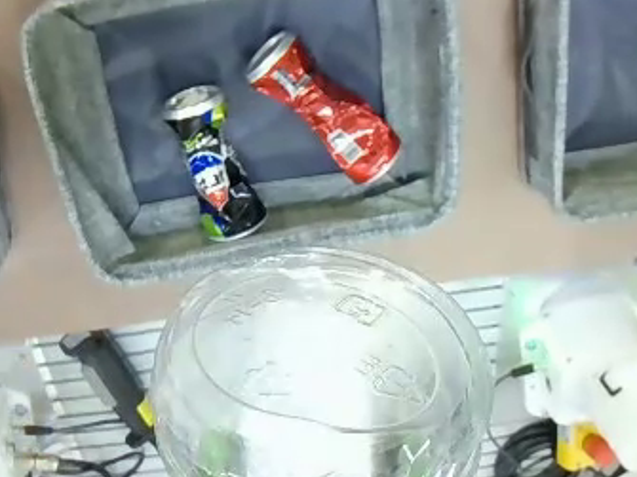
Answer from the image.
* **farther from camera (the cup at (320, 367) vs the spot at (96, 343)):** The spot at (96, 343).
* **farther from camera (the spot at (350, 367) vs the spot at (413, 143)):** The spot at (413, 143).
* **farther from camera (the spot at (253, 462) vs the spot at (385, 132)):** The spot at (385, 132).
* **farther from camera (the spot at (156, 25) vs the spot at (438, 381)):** The spot at (156, 25).
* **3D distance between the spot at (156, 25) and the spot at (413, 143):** 22 centimetres.
